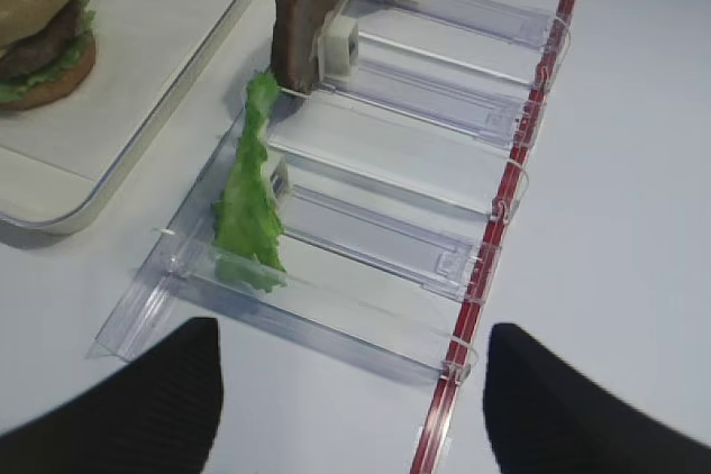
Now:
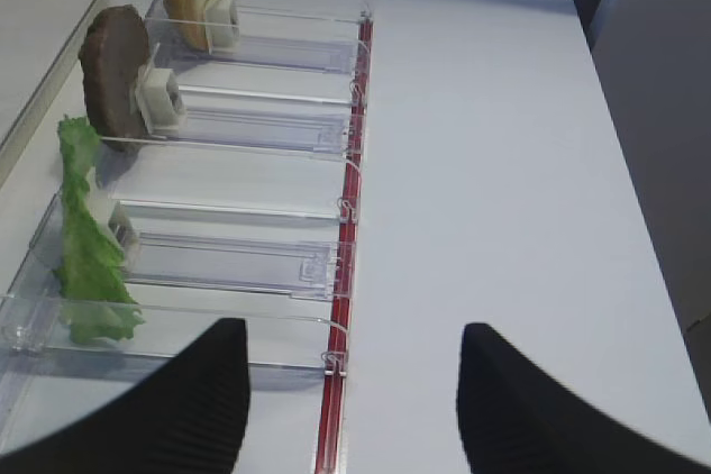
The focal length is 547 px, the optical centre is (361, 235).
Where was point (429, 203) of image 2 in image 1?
[591, 222]
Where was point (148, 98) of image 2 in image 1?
[328, 46]
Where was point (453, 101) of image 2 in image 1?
[649, 106]
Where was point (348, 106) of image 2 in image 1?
[528, 88]
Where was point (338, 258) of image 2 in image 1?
[478, 259]
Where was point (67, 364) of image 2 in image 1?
[210, 297]
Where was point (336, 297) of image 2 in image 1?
[467, 300]
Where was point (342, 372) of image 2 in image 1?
[457, 381]
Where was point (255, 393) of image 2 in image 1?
[369, 376]
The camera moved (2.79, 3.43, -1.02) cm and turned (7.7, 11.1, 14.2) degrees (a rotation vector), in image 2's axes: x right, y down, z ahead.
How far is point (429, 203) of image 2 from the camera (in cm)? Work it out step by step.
Same point in image 1: (591, 222)
Lens distortion: small
With the camera's turn undone = (591, 222) rotated by (-7.7, -11.1, -14.2) degrees = (474, 254)
Parallax in y = 254 − 203 = 51 px
Pixels from centre = 254 − 235 = 19 px
Depth = (focal length × move down − pixels from centre × move ahead) ÷ parallax = (547 × 3.43 − 19 × (-1.02)) ÷ 51 = (1876.21 − (-19.38)) ÷ 51 = 1895.59 ÷ 51 = 37.2 cm
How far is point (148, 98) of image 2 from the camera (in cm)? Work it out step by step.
Same point in image 1: (328, 46)
Lens distortion: small
With the camera's turn undone = (328, 46) rotated by (-7.7, -11.1, -14.2) degrees = (186, 146)
Parallax in y = 146 − 98 = 48 px
Pixels from centre = 146 − 235 = -89 px
Depth = (focal length × move down − pixels from centre × move ahead) ÷ parallax = (547 × 3.43 − (-89) × (-1.02)) ÷ 48 = (1876.21 − 90.78) ÷ 48 = 1785.43 ÷ 48 = 37.2 cm
